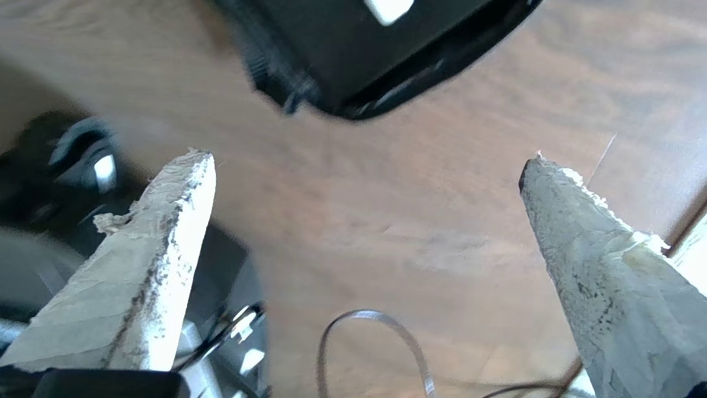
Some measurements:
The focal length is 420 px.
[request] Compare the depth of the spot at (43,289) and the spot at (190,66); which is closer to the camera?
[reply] The spot at (43,289)
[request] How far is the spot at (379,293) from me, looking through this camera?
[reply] 67.6 centimetres
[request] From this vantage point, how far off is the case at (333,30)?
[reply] 32.0 centimetres
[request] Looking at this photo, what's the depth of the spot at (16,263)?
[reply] 34.7 centimetres
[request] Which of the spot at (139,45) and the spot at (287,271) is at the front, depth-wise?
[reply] The spot at (139,45)
